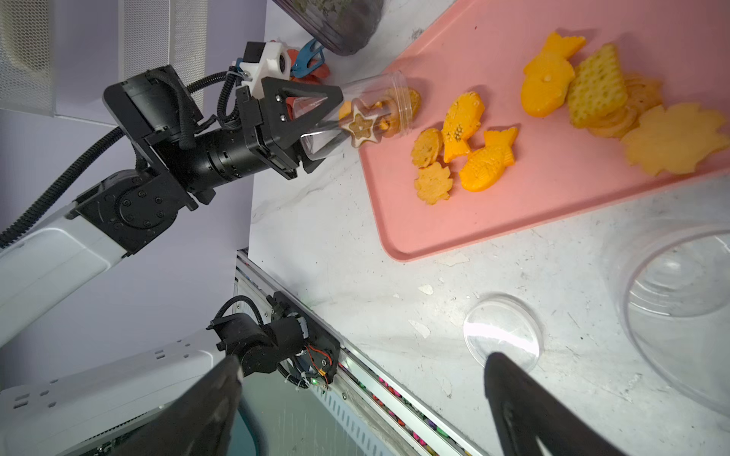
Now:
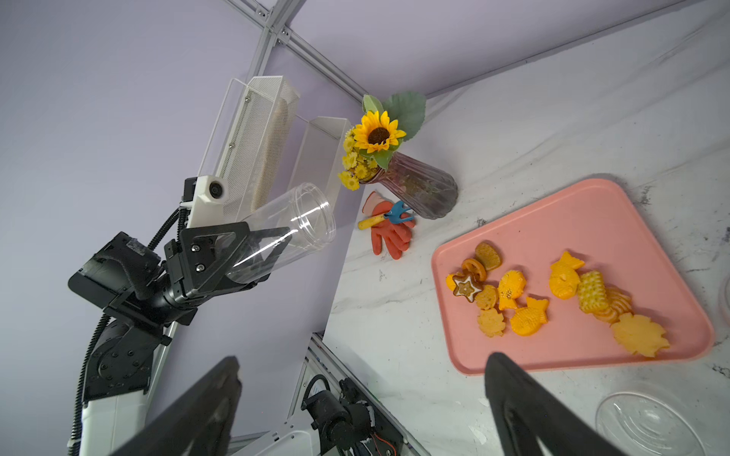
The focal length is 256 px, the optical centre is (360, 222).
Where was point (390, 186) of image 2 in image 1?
out of view
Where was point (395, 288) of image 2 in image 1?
[314, 173]
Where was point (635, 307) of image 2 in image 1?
[670, 96]
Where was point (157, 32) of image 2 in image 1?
out of view
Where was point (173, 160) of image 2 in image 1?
out of view
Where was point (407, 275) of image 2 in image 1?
hidden
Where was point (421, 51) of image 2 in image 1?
out of view
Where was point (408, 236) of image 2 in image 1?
hidden
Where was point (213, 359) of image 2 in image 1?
[93, 306]
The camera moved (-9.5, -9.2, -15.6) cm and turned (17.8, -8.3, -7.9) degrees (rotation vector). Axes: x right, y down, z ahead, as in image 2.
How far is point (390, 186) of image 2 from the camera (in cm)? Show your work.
Match in image 1: out of view, so can't triangulate
Depth ≈ 47.8 cm
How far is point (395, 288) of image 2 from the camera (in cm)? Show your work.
Match in image 1: (314, 173)
Lens distortion: small
With the camera's turn undone = (314, 173) rotated by (-17.8, 8.3, 7.9) degrees = (354, 250)
Parallax in x = 354 − 395 = -41 px
Pixels from centre = 354 − 360 = -6 px
Depth = (focal length × move right − pixels from centre × move ahead) / parallax = (256 × (-9.5) − (-6) × (-15.6)) / (-41) = (-2432 − 93.6) / (-41) = -2525.6 / (-41) = 61.6 cm
